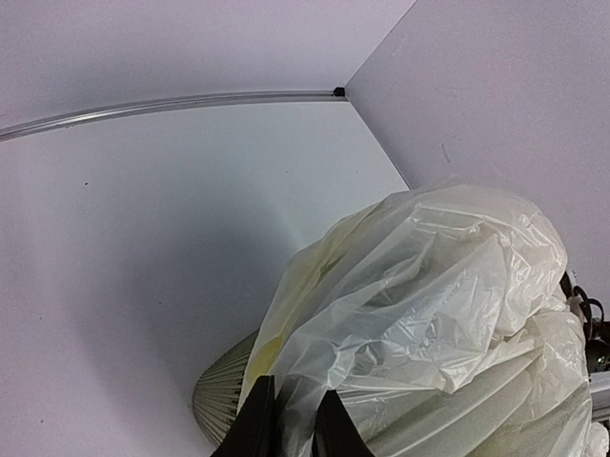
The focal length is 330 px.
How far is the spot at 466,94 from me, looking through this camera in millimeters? 578
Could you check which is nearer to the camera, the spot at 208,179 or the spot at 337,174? spot at 208,179
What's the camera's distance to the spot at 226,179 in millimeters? 481
